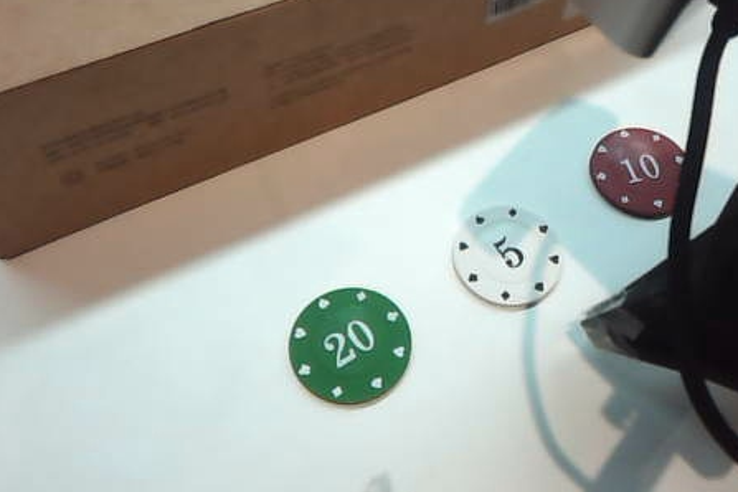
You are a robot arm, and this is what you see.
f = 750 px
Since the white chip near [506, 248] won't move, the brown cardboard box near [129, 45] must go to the right in the image to meet it.
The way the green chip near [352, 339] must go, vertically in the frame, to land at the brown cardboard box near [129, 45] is up.
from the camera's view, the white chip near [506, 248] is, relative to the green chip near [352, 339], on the right.
